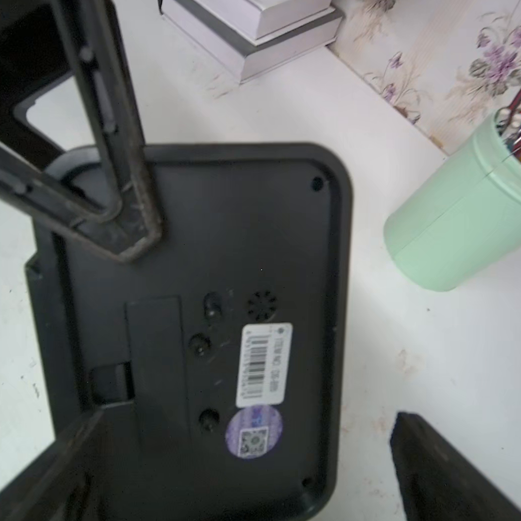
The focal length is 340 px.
In reality, the white barcode sticker is 1.8 cm wide.
End to end, the white barcode sticker spans about 2.9 cm.
Along the camera's viewing axis, the white barcode sticker is 11.8 cm out.
